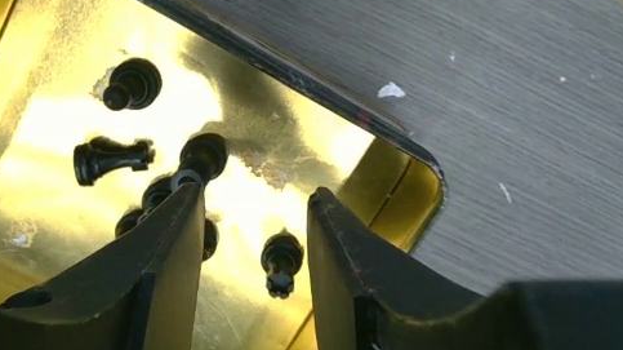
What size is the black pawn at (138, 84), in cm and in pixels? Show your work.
True size: about 2.0 cm
Opposite edges: (108, 84), (160, 84)
Size in the image = 160 - 108 = 52 px
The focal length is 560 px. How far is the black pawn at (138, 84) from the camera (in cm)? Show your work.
Depth = focal length * true size / size in the image = 560 * 2.0 / 52 = 21.5 cm
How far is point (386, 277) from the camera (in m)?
0.084
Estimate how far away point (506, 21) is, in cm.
21.6
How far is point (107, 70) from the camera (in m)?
0.224
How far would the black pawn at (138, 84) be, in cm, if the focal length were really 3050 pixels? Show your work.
Depth = focal length * true size / size in the image = 3050 * 2.0 / 52 = 117.3 cm
